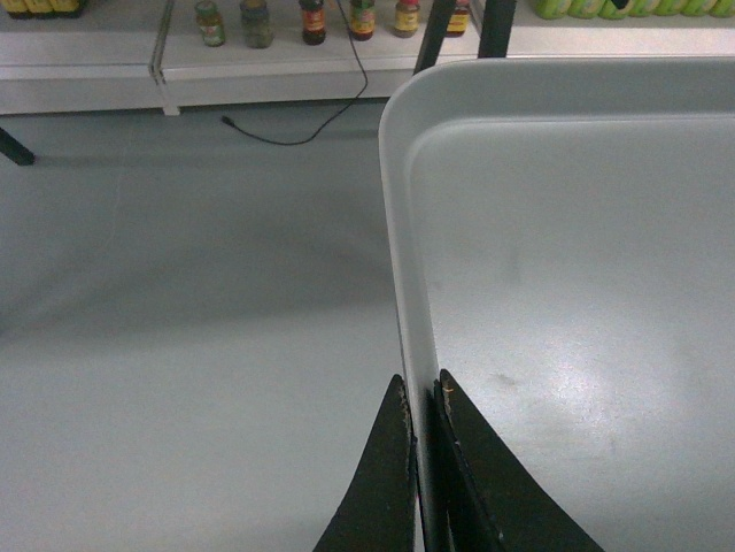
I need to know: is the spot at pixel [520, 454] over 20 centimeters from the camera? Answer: No.
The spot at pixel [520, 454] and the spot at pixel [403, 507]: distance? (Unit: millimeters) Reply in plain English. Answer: The Euclidean distance from the spot at pixel [520, 454] to the spot at pixel [403, 507] measures 44 millimeters.
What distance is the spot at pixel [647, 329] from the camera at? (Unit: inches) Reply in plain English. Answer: The spot at pixel [647, 329] appears at a camera distance of 4.5 inches.
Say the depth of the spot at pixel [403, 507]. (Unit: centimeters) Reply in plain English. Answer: Along the camera's viewing axis, the spot at pixel [403, 507] is 6.4 centimeters out.
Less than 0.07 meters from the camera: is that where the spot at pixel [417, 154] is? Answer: No.
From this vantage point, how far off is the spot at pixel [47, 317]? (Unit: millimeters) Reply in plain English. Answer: The range from the camera to the spot at pixel [47, 317] is 991 millimeters.
